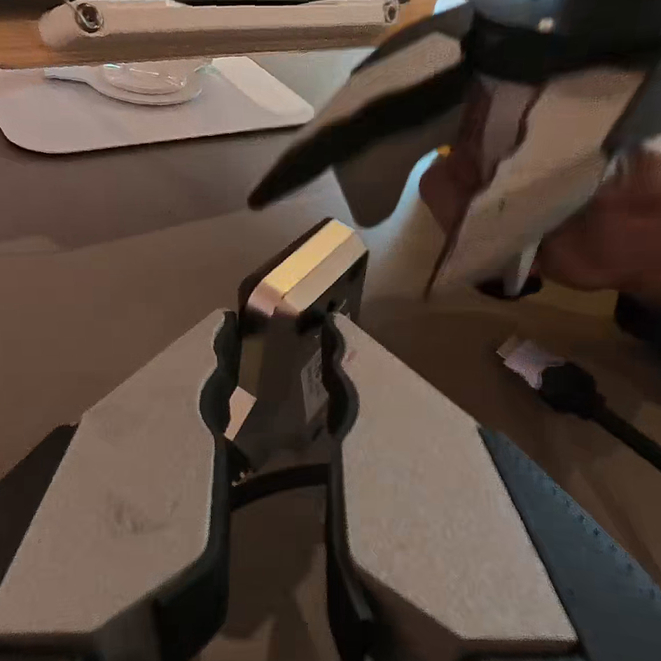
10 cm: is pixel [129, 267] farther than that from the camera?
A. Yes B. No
A
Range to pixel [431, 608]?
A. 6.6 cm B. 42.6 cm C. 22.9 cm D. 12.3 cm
A
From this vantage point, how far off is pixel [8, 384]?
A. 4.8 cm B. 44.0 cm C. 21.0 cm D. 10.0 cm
C
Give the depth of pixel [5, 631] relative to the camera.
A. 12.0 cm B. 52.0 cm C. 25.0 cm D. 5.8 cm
D
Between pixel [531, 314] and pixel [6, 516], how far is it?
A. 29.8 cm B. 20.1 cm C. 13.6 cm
A
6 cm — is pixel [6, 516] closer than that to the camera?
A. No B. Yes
A
